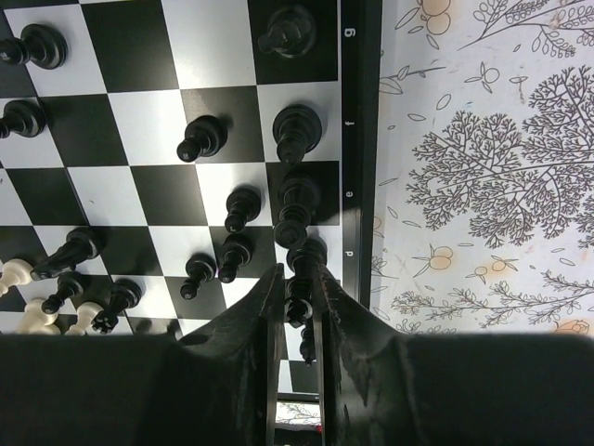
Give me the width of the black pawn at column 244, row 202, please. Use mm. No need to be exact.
14 mm.
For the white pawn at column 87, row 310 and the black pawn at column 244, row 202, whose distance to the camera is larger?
The white pawn.
